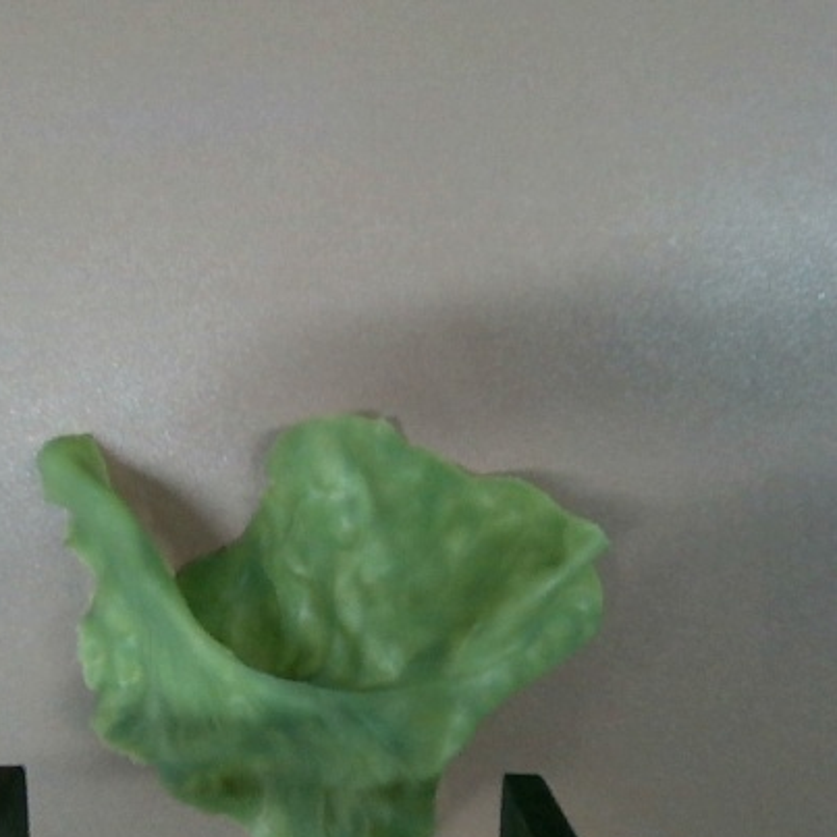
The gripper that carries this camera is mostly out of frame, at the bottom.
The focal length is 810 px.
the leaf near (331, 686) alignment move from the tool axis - 13 millimetres to the right; 25 millimetres up
